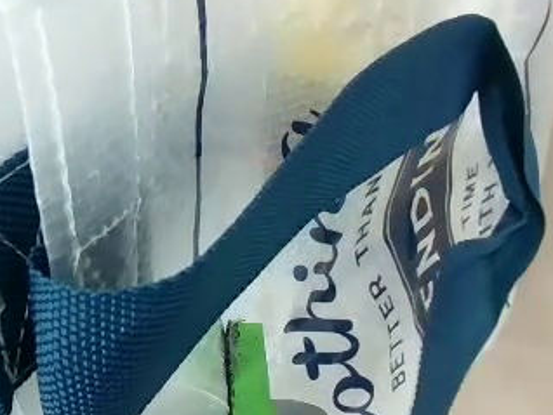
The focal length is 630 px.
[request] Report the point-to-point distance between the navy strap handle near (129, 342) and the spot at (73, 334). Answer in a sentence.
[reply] Taking depth into account, the navy strap handle near (129, 342) and the spot at (73, 334) are 9 millimeters apart.
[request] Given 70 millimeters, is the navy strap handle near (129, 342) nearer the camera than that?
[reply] No.
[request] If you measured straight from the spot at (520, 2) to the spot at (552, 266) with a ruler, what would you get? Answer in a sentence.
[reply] Measured in 3D, the distance from the spot at (520, 2) to the spot at (552, 266) is 152 millimeters.
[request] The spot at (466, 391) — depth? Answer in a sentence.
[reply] From the lens, the spot at (466, 391) is about 392 millimeters away.
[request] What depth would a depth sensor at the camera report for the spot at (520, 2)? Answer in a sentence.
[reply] The estimated depth of the spot at (520, 2) from the camera is 265 millimeters.
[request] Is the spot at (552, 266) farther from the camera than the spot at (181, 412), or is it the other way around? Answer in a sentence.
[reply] Ranking the spot at (552, 266) and the spot at (181, 412) by depth, the farther comes out as the spot at (552, 266).
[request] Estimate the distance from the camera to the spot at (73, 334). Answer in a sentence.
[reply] The camera depth at the spot at (73, 334) is 89 millimeters.
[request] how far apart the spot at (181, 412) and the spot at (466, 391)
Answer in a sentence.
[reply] Taking depth into account, the spot at (181, 412) and the spot at (466, 391) are 325 millimeters apart.
